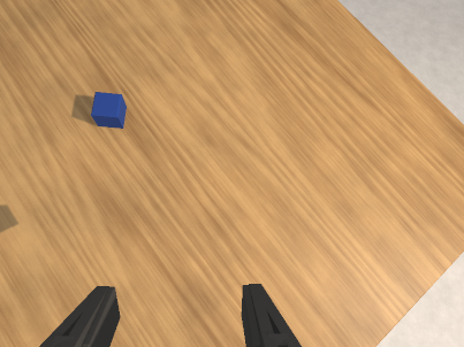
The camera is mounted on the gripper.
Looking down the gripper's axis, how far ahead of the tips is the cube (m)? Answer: ~0.170 meters
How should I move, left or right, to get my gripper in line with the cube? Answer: left
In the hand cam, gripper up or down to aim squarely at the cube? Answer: up
